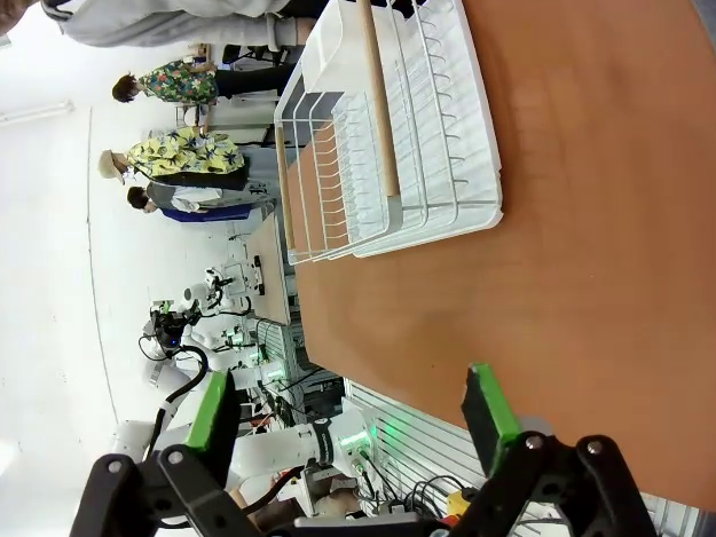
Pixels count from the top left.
Query: Depth to point (466, 174), please. [m]
Result: ~0.491 m.
Query: Please tell me the depth of point (120, 166) as seen from the camera. [m]
Result: ~2.705 m.
Query: Between point (505, 497) and point (583, 253), what's closest to the camera?
Result: Point (505, 497).
Query: Point (511, 224) further away than point (604, 466)?
Result: Yes.
Query: how far apart point (466, 174) and point (511, 224)
[m]
Result: ~0.093 m.
